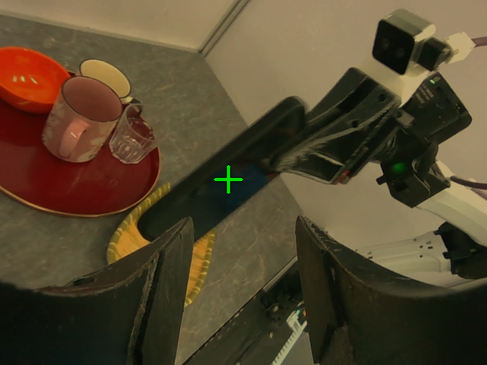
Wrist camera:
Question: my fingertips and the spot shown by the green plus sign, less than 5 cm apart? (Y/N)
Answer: N

